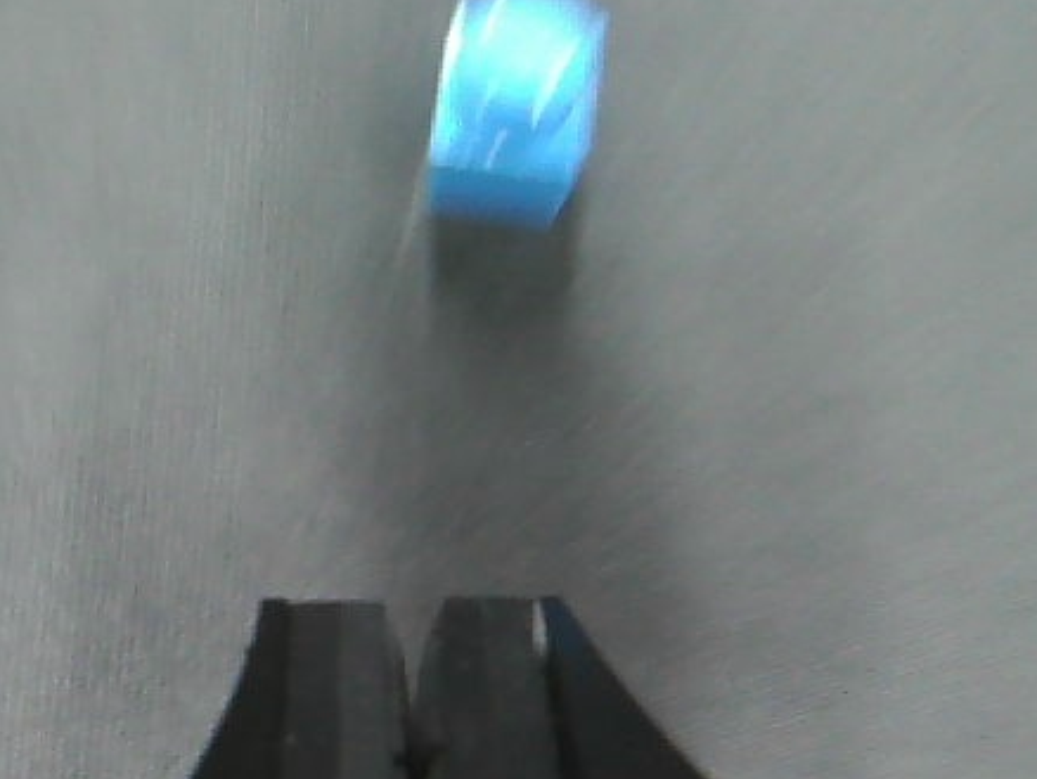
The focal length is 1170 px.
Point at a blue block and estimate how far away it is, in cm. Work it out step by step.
Pixel: (519, 79)
Endpoints: (440, 87), (594, 109)
Apparent size = sqrt((594 - 440)^2 + (109 - 87)^2) = 156 px
Real size ≈ 3.3 cm
Depth = focal length * real size / apparent size = 1170 * 3.3 / 156 = 24.8 cm
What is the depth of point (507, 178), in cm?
25.9
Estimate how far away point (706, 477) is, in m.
0.272
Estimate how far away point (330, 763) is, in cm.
9.1
